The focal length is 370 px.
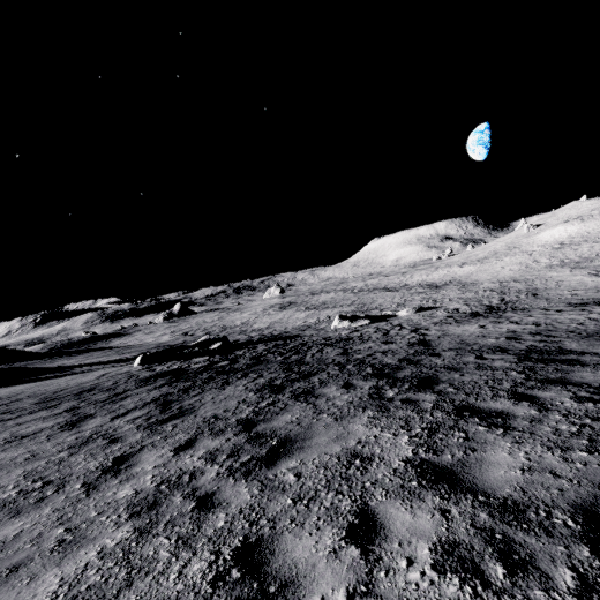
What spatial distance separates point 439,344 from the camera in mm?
14090

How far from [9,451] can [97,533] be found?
545cm

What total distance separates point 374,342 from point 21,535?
1518cm

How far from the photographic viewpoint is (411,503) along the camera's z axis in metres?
3.61

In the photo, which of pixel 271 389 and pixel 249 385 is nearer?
pixel 271 389

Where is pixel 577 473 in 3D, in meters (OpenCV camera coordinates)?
(2.73, 1.71, 3.49)

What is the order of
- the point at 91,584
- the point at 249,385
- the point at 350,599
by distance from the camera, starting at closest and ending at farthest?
the point at 350,599
the point at 91,584
the point at 249,385

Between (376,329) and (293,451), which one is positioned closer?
(293,451)

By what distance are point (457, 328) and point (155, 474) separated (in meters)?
17.4

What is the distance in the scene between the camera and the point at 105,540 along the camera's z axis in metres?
4.03

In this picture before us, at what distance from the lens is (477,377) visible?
7914 mm

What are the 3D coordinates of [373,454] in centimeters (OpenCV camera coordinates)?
(100, 206, 492)

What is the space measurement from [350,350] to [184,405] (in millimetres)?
8200

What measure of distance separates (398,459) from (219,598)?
2527 mm

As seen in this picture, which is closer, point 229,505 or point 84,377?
point 229,505

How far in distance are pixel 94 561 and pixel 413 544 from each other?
2.99 meters

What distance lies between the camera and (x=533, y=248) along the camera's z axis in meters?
62.0

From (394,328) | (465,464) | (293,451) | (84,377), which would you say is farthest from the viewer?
(394,328)

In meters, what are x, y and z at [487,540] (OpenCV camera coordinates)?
(1.50, 1.91, 2.89)

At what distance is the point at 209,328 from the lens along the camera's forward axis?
6651 centimetres

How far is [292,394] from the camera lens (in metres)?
9.21

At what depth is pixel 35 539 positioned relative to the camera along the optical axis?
4313 mm

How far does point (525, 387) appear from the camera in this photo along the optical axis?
6.60 metres
